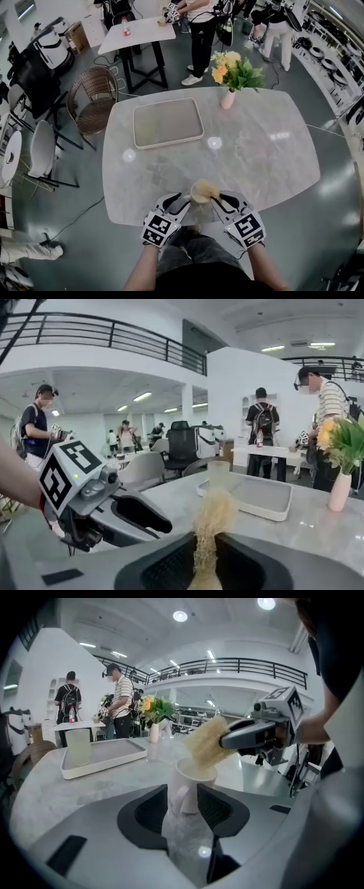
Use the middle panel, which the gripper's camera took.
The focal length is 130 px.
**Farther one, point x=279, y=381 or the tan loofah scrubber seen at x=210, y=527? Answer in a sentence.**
Point x=279, y=381 is farther.

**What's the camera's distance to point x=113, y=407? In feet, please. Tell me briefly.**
Approximately 15.4 feet.

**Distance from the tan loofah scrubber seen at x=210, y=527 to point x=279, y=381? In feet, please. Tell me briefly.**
Around 12.6 feet, point to point.

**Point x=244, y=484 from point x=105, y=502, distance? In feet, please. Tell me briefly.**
approx 1.6 feet

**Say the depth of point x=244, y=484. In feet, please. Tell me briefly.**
Depth: 1.6 feet.

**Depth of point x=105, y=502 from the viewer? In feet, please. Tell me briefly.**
Approximately 0.5 feet.

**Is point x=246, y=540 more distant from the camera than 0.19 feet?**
Yep

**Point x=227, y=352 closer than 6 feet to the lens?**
Nope

